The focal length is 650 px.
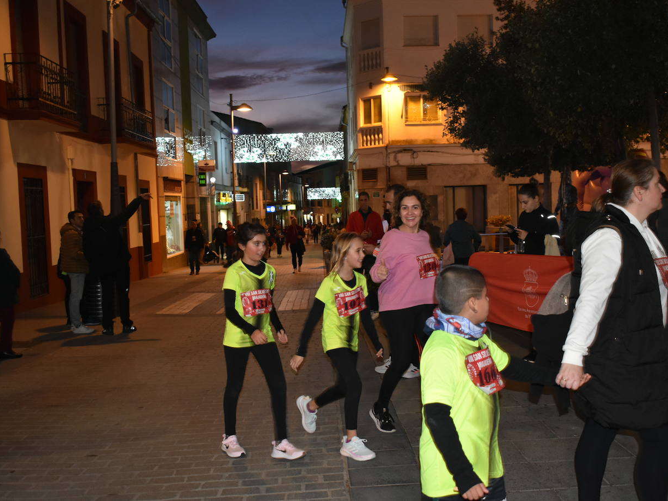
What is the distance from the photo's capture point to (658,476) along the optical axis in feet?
9.65

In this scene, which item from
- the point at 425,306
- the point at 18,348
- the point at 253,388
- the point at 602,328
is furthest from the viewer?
the point at 18,348

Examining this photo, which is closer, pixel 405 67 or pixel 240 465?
pixel 240 465

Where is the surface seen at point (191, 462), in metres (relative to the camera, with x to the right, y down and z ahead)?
(-1.02, 1.52, 4.65)

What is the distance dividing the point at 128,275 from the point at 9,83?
5369 millimetres

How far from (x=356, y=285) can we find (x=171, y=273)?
18.7 meters

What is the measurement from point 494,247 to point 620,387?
21809 mm

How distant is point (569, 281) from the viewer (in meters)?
3.95

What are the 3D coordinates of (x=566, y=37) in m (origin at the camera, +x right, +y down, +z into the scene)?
(3.85, -3.53, 10.67)

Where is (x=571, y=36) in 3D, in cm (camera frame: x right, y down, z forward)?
(390, -352, 1059)

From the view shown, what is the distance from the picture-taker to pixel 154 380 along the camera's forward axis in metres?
7.10

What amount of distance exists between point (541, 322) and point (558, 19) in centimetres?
915

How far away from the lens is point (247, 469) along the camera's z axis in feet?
14.7

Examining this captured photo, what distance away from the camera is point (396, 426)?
17.2 ft

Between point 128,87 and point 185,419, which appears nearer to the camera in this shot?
point 185,419

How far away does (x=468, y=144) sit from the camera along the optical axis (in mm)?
20732

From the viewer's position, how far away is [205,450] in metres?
4.89

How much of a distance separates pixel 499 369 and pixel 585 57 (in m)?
9.24

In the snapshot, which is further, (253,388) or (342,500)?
(253,388)

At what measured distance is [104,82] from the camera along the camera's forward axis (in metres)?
17.8

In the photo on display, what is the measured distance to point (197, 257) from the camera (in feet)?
73.2

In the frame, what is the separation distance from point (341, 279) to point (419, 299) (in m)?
0.70

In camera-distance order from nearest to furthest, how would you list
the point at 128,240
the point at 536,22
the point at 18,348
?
the point at 18,348, the point at 536,22, the point at 128,240
